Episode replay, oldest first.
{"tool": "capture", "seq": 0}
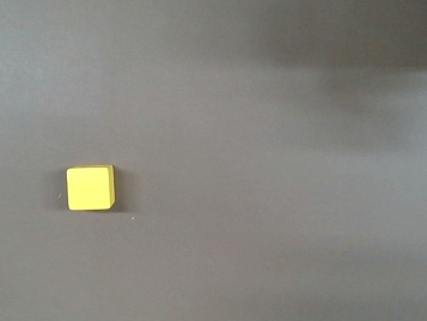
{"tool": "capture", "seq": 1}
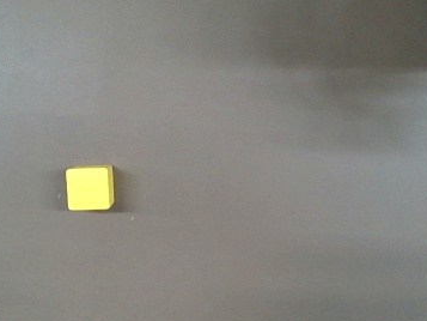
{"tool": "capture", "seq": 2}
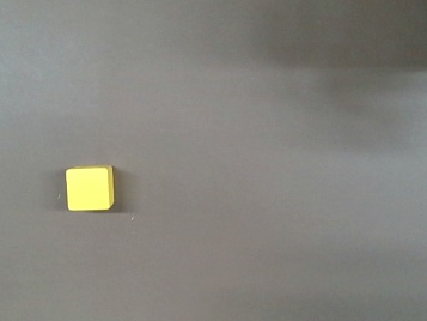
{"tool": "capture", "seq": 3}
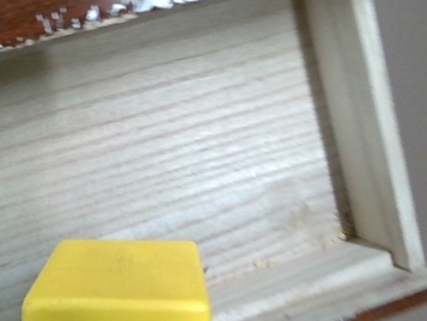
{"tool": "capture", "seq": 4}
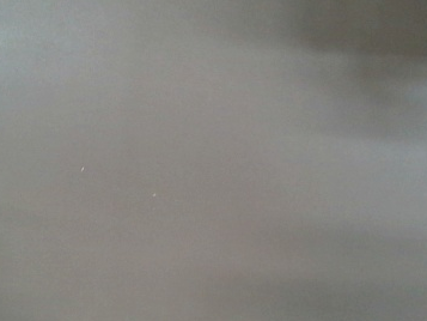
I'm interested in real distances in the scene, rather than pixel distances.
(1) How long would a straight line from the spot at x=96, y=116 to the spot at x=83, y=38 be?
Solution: 9.7 cm
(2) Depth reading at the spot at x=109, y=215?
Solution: 59.5 cm
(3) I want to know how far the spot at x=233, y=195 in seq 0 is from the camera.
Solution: 59.8 cm
